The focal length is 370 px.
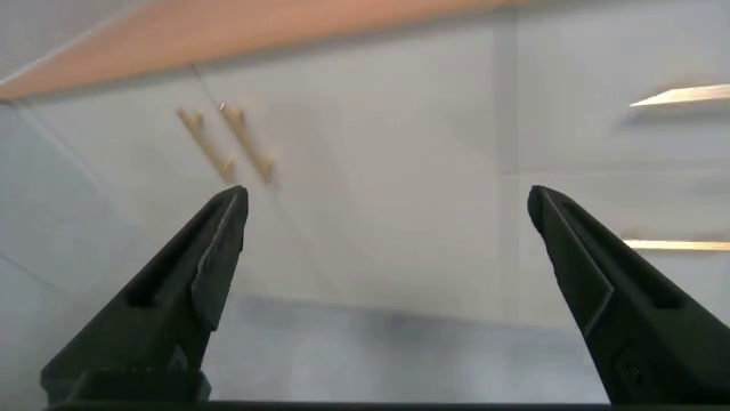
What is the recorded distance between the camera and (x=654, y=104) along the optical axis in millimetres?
391

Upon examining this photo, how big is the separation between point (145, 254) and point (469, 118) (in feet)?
2.795

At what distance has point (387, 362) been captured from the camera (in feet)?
3.004

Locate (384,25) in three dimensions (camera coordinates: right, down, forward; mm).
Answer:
(23, -192, 397)

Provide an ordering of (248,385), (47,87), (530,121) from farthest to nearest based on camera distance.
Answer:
(248,385) → (47,87) → (530,121)

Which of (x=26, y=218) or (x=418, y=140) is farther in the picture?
(x=26, y=218)

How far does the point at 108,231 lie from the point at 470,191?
803mm

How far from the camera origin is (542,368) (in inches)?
31.58

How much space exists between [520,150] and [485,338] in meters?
0.571

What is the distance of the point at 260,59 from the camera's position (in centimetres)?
46.8

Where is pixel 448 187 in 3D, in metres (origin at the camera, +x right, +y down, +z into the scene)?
(0.126, -0.025, 0.549)

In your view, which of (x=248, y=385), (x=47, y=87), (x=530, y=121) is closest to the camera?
(x=530, y=121)

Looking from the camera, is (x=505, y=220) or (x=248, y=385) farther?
(x=248, y=385)

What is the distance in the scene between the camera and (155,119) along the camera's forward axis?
603 millimetres

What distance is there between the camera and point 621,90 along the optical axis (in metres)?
0.390

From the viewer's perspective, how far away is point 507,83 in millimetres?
414

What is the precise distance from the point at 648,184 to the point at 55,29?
108.7cm

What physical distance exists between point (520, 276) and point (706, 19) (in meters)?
0.444

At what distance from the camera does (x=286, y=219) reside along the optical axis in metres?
0.717

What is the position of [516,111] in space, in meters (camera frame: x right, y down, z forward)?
(0.179, -0.110, 0.435)

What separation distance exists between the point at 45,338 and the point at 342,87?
79.1 centimetres

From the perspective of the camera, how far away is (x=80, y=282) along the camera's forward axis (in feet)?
2.613

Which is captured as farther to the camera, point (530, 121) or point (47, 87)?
point (47, 87)
